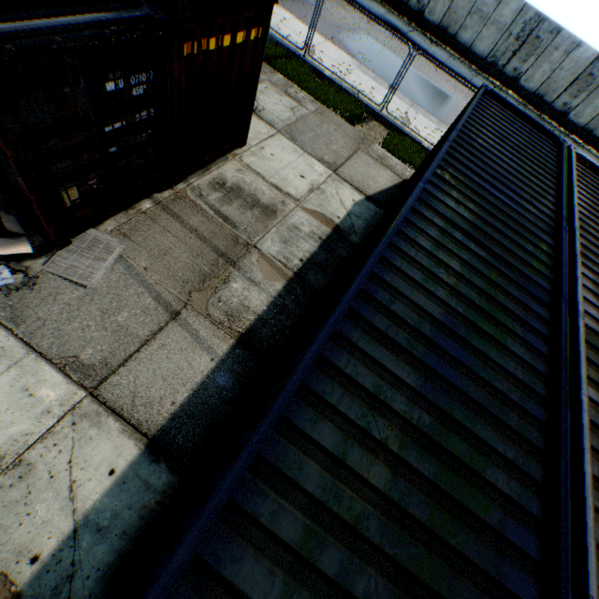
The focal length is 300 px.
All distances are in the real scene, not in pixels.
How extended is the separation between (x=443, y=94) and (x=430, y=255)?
1693 centimetres

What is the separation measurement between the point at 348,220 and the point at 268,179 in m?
2.37

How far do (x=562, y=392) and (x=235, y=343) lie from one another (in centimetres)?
449

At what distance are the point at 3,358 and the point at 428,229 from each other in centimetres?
607

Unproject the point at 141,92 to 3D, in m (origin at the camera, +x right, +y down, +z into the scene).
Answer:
(-2.43, -3.19, 4.61)

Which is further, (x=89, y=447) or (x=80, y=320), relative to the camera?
(x=80, y=320)

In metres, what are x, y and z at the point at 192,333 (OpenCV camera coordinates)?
(-1.86, 0.59, 5.20)

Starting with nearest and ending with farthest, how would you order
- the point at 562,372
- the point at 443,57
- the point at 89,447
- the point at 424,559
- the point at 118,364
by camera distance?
the point at 424,559 → the point at 562,372 → the point at 89,447 → the point at 118,364 → the point at 443,57

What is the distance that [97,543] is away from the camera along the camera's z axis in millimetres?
3611

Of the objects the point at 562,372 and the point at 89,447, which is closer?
the point at 562,372

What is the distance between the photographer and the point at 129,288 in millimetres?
5215

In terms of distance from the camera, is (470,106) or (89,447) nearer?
(89,447)

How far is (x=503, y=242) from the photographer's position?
14.4 feet

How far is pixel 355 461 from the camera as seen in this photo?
2.20 meters

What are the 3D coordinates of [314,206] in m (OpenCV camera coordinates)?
(0.38, -2.44, 7.84)

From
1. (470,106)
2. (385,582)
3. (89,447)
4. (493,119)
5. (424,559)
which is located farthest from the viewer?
(493,119)

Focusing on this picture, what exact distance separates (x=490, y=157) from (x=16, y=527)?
29.8ft

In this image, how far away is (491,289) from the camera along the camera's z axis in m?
3.76

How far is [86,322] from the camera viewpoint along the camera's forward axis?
473cm

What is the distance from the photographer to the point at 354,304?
2914mm

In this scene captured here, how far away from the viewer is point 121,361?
463 centimetres

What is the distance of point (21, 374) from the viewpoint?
415 cm

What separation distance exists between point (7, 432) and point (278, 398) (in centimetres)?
408
